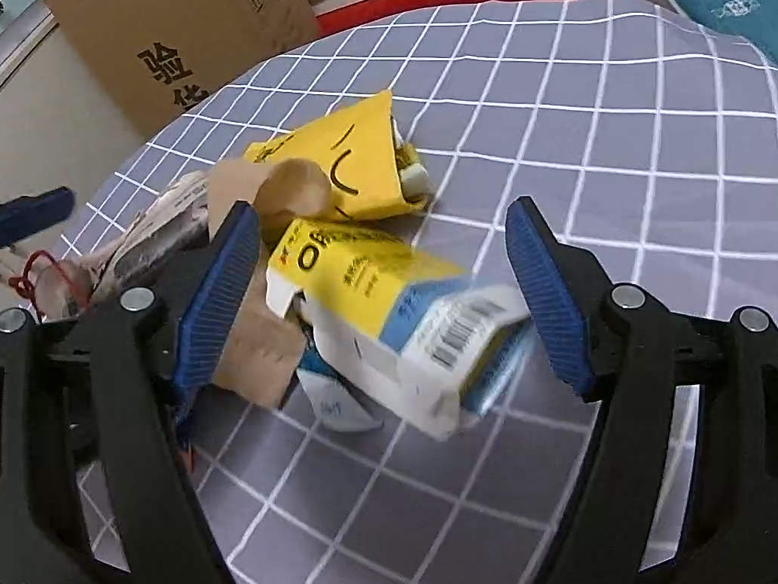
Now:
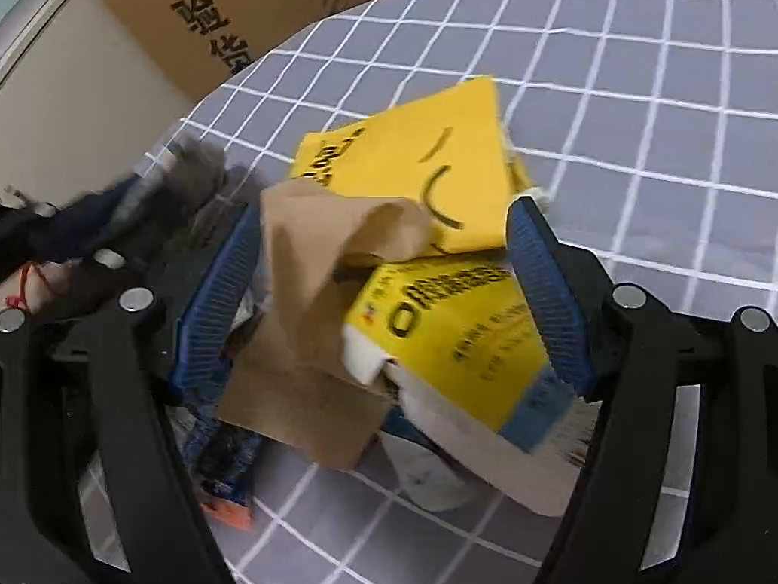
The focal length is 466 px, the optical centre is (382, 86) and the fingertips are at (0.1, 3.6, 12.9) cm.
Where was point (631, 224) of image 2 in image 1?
[509, 200]
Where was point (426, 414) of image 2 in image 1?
[331, 342]
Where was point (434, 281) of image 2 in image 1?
[335, 232]
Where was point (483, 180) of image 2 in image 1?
[374, 158]
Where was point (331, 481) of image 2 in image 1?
[260, 421]
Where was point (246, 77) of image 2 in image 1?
[203, 108]
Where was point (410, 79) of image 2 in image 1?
[338, 102]
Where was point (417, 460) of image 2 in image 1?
[327, 390]
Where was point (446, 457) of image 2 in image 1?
[351, 387]
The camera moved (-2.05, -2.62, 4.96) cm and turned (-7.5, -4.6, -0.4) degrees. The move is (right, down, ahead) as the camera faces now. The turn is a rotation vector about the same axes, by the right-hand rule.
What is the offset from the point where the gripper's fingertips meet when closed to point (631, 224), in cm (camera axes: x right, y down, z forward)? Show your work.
Match in image 1: (509, 200)
Lens distortion: too large to triangulate
Depth by eye: about 15.5 cm
Right of the camera: about 9.6 cm
Down from the camera: about 5.3 cm
From the fingertips = (right, down, depth) - fingertips = (9.6, 5.3, 15.5) - (0.1, 3.6, 12.9) = (9.5, 1.7, 2.6) cm
Would the fingertips close on that exact spot? no
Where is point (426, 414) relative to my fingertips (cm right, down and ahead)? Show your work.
Match in image 1: (331, 342)
Lens distortion: too large to triangulate
Depth by eye: about 11.7 cm
Right of the camera: about 1.3 cm
Down from the camera: about 10.1 cm
From the fingertips = (right, down, depth) - fingertips = (1.3, 10.1, 11.7) - (0.1, 3.6, 12.9) = (1.2, 6.5, -1.2) cm
Would the fingertips close on that exact spot? no
